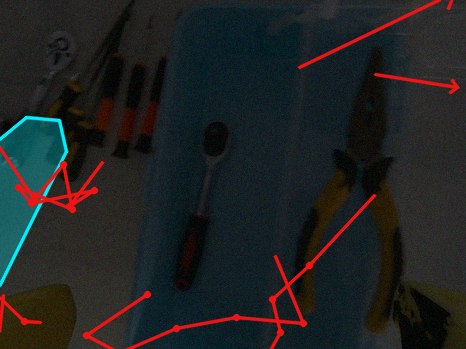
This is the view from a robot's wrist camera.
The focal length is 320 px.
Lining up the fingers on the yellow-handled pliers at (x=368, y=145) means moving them 8cm to the right and 1cm up.
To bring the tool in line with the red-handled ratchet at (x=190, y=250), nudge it left.
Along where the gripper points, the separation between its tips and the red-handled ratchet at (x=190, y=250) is 15cm.
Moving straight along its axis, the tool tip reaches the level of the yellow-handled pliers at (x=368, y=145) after 11cm.
